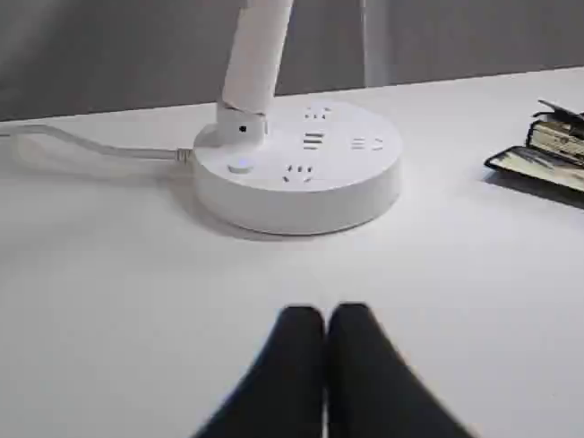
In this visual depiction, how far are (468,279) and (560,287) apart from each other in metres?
0.051

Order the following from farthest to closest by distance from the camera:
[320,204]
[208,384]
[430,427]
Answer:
[320,204]
[208,384]
[430,427]

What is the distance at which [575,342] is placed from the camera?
418 millimetres

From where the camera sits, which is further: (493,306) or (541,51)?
(541,51)

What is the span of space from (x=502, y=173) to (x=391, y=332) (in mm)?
196

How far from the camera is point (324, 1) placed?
54.96 inches

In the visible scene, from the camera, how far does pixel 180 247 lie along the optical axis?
505 mm

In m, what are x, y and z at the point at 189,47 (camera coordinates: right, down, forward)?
(-0.182, -0.304, 1.422)

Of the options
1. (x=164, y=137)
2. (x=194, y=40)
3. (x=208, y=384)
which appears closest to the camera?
(x=208, y=384)

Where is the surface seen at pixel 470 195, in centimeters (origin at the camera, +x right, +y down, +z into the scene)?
(12.2, -1.6, 54.7)

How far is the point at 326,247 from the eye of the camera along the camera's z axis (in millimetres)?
501

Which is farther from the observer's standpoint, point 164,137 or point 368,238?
point 164,137

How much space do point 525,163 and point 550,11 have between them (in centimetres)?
96.1

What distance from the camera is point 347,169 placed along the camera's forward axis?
0.520 m

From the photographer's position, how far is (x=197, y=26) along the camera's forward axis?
1.405 m

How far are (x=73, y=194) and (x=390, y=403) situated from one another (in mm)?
504

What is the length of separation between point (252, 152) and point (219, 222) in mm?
53

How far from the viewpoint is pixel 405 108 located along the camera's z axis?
0.672 metres

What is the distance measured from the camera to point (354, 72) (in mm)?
1452

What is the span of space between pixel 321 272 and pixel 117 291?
117 millimetres

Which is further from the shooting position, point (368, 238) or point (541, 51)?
point (541, 51)

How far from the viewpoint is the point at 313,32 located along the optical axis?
4.659ft

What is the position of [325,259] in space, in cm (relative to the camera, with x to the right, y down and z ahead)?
(2.0, 2.4, 48.9)
